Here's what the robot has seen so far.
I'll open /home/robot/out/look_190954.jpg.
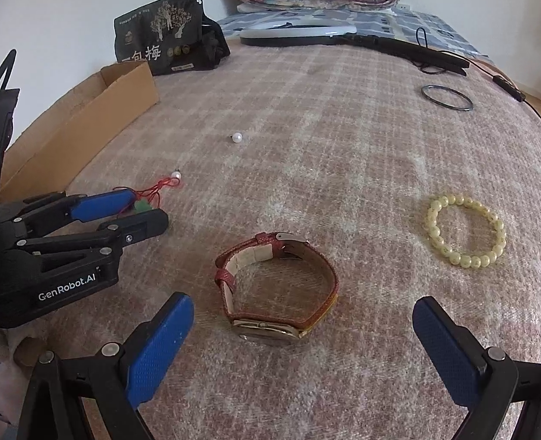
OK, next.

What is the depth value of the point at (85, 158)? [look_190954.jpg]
It's roughly 0.25 m from the lens.

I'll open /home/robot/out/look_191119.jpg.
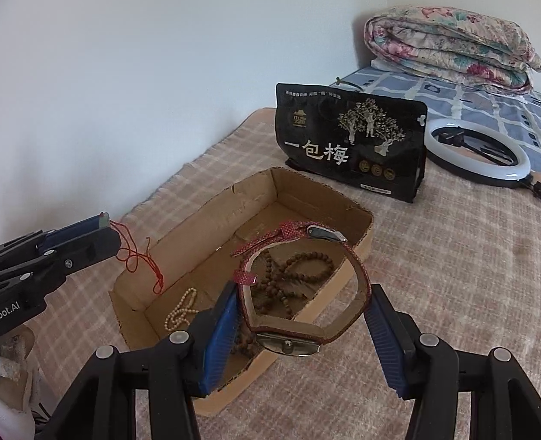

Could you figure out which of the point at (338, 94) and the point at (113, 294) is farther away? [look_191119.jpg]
That's the point at (338, 94).

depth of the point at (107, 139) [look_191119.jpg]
It's roughly 0.39 m from the lens.

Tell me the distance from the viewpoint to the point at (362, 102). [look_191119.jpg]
That's 0.30 m.

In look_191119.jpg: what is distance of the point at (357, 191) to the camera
About 0.38 m from the camera.

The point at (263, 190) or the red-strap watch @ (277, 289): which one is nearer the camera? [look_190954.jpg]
The red-strap watch @ (277, 289) sits closer.

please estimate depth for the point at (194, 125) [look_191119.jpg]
That's 0.52 m.

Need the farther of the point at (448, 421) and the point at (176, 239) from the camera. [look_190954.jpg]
The point at (176, 239) sits farther back.

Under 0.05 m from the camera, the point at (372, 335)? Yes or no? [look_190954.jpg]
no

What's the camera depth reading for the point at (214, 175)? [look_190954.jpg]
It's roughly 0.20 m from the lens.

